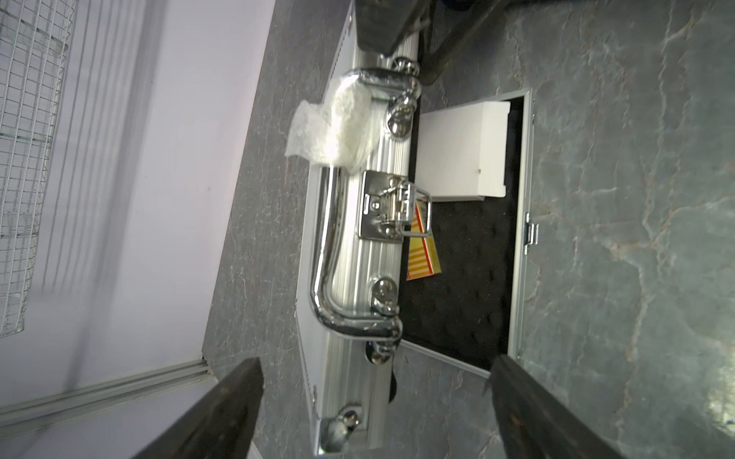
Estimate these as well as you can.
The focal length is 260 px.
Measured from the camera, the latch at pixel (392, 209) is 4.1 inches away.
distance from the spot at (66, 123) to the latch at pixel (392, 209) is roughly 23.4 inches
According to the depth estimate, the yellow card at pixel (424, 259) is 9.6 inches from the camera.
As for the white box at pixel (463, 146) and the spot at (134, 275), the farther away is the spot at (134, 275).
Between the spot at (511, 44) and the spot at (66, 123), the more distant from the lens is the spot at (66, 123).
